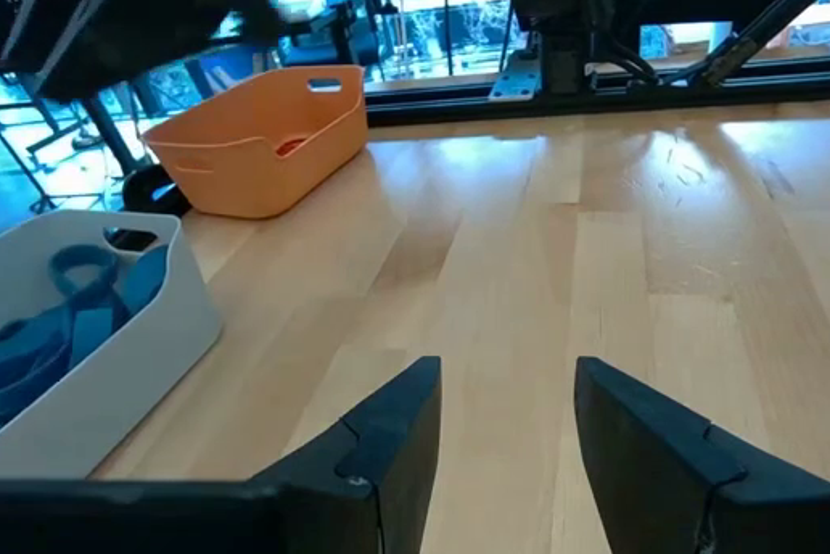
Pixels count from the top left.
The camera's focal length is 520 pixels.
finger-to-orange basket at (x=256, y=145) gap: 38.4 centimetres
